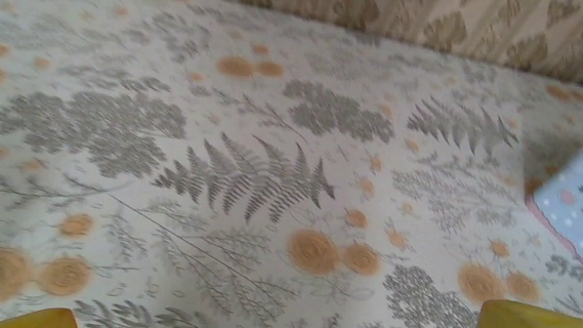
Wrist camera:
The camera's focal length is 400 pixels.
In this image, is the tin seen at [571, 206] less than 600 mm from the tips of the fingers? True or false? true
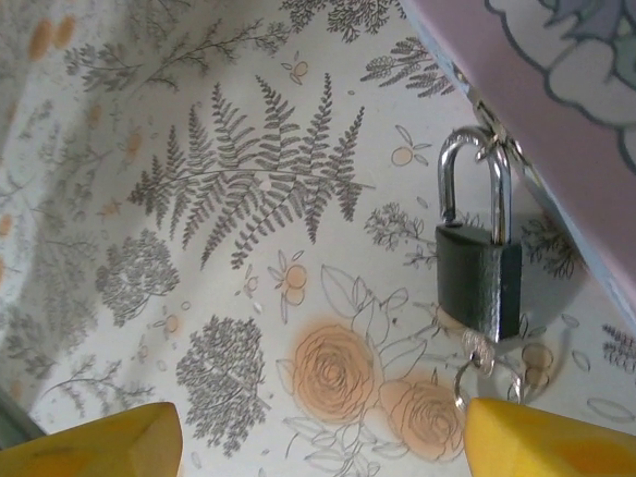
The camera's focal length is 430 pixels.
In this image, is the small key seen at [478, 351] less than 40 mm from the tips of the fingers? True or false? false
